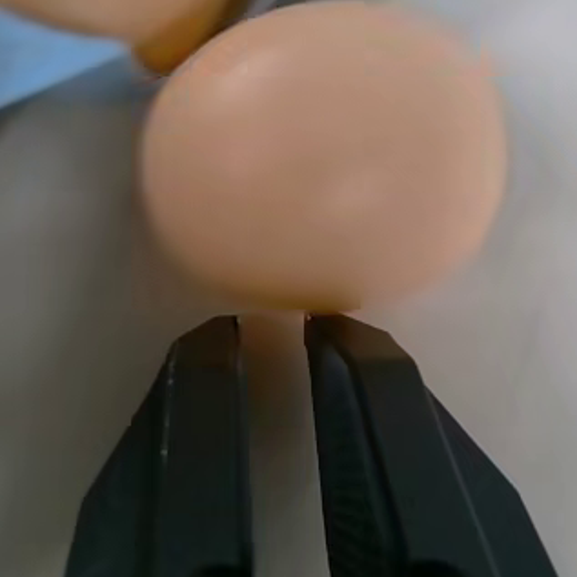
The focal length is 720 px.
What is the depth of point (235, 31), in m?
0.083
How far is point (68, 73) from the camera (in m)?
0.091
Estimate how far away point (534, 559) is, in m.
0.060
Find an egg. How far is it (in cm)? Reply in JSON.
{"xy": [321, 153], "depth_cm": 8.0}
